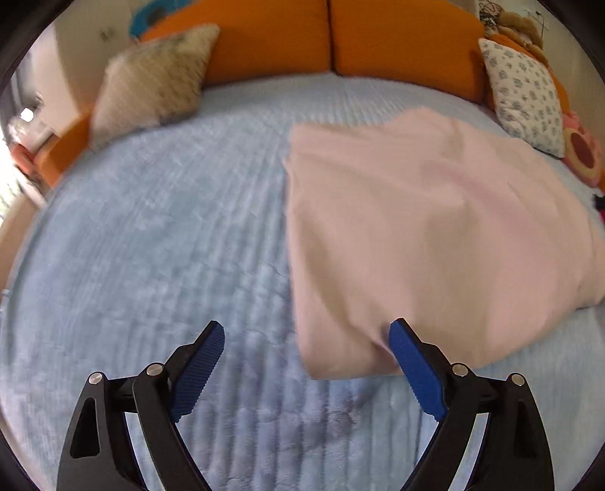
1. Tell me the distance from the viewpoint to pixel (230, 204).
About 26.5 centimeters.
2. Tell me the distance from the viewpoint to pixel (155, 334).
About 18.3 centimeters.
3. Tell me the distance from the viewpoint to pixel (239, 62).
About 53.1 centimeters.
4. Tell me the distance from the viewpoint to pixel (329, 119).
About 39.1 centimeters.
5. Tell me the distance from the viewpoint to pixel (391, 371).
About 12.7 centimeters.
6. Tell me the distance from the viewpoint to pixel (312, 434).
About 13.9 centimeters.
